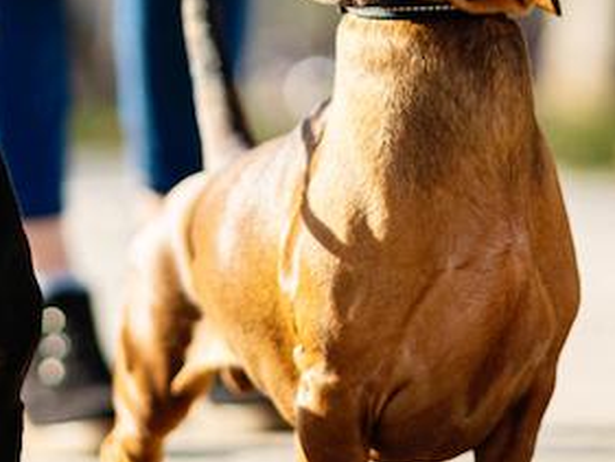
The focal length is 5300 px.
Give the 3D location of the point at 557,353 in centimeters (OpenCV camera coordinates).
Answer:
(33, 16, 706)

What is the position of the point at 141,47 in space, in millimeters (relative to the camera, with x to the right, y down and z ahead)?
(-330, -364, 10494)

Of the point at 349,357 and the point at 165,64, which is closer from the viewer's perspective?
the point at 349,357

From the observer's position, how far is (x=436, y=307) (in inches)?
265

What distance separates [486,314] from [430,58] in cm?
34

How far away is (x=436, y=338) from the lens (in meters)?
6.77

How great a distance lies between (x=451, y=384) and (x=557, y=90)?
37.4 meters

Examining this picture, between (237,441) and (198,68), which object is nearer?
(198,68)

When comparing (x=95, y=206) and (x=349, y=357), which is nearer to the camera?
(x=349, y=357)

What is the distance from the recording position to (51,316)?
10.2 m

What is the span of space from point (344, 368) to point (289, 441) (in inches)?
142

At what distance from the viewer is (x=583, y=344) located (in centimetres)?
1389

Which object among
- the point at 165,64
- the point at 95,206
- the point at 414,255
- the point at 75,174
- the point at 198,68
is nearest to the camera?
the point at 414,255

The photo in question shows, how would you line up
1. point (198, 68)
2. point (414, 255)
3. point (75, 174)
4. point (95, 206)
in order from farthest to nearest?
point (75, 174), point (95, 206), point (198, 68), point (414, 255)

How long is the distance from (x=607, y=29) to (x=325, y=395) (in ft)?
117

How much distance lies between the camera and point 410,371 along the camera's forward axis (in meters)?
6.80

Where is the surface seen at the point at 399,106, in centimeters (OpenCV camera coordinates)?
(12, -16, 682)

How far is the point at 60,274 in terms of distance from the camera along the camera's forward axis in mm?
10338

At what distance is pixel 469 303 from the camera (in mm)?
6740

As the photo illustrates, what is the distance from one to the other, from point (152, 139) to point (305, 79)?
56866mm

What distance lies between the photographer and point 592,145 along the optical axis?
3080 cm

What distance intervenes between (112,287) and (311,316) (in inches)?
388

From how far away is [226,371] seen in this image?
25.0 ft
